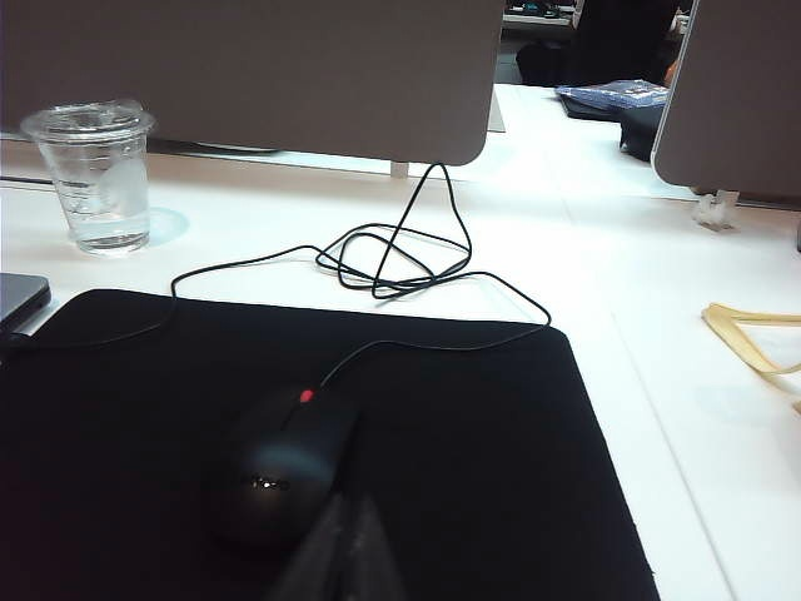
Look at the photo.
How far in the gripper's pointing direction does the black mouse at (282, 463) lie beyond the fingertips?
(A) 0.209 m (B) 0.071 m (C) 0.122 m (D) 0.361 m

C

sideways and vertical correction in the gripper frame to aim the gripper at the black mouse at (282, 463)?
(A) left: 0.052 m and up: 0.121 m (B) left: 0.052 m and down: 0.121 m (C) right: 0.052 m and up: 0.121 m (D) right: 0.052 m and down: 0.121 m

B

